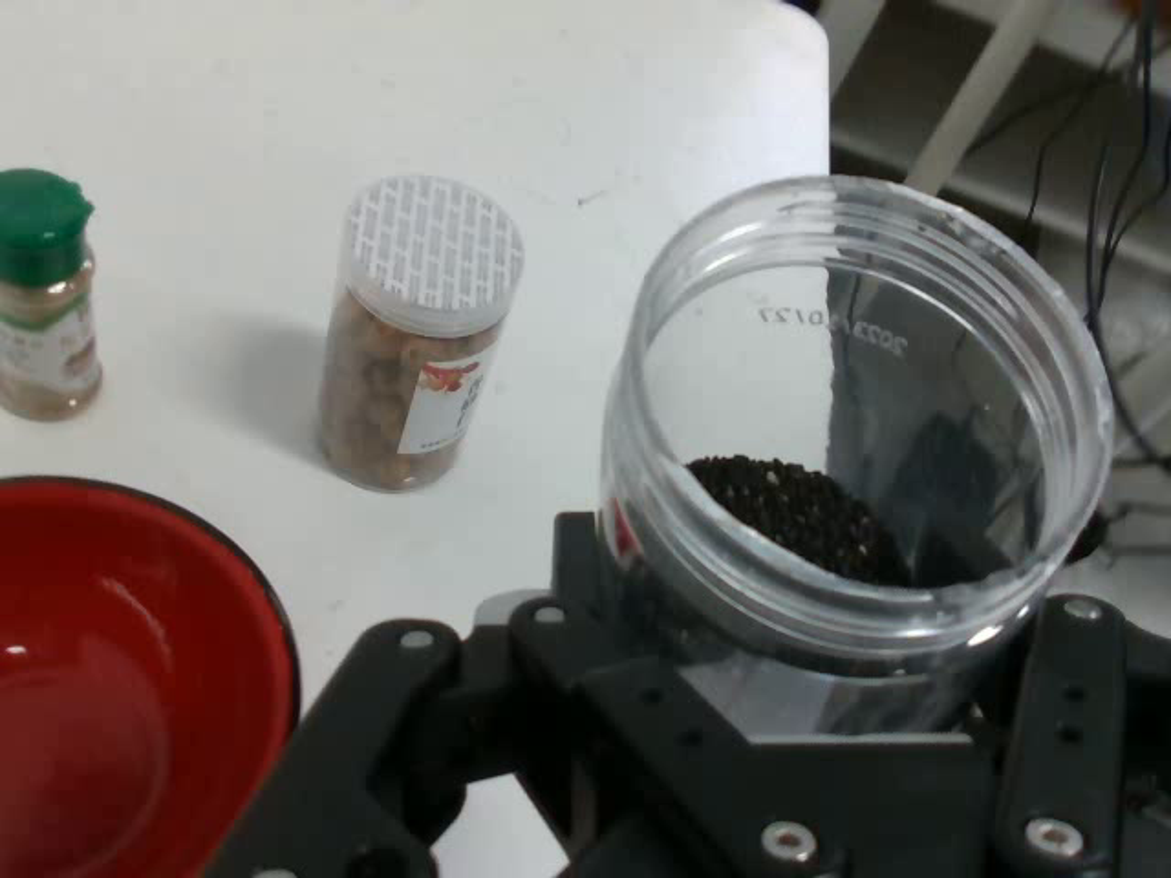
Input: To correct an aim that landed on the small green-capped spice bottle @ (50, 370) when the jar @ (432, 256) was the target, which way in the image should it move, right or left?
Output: Right
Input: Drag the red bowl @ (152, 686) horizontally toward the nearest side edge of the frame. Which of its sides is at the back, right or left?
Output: Right
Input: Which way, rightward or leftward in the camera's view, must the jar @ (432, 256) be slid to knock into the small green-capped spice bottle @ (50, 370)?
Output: Leftward
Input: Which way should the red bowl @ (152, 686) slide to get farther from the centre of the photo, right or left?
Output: Left
